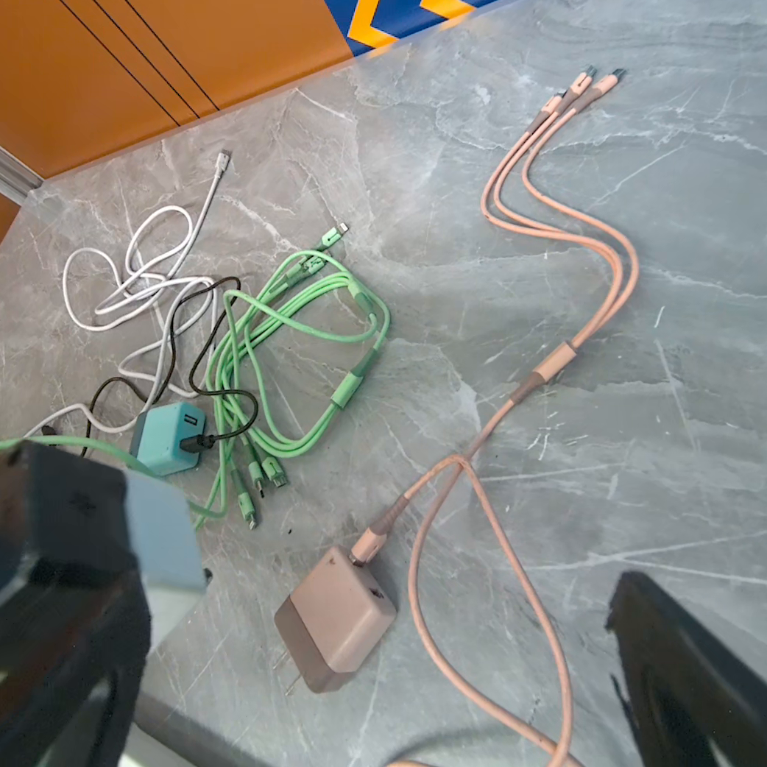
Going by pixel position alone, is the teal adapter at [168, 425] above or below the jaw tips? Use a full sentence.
In the photo, the teal adapter at [168, 425] is above the jaw tips.
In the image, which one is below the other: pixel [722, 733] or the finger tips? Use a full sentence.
In the image, pixel [722, 733] is below the finger tips.
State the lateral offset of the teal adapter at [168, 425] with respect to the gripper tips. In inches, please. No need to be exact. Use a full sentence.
Lining my fingers up with the teal adapter at [168, 425] takes a sideways move of 6 inches left.
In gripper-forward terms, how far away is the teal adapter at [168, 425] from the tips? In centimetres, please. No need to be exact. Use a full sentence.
For the fingertips to be even with the teal adapter at [168, 425], the arm must advance 21 centimetres.
